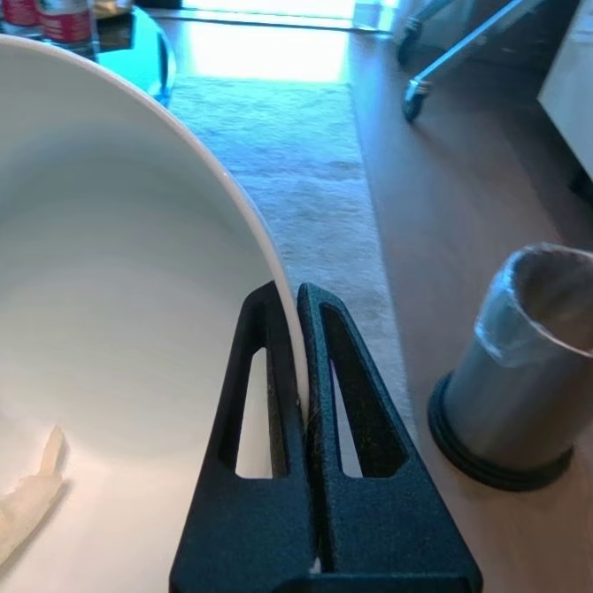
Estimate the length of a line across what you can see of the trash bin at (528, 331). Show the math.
Real size: about 23.4 cm
Endpoints: (493, 280), (592, 422)
Size in the image = sqrt((592 - 493)^2 + (422 - 280)^2) = 173 px
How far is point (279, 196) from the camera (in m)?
1.32
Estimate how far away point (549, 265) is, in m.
0.78
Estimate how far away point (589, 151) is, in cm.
126.6
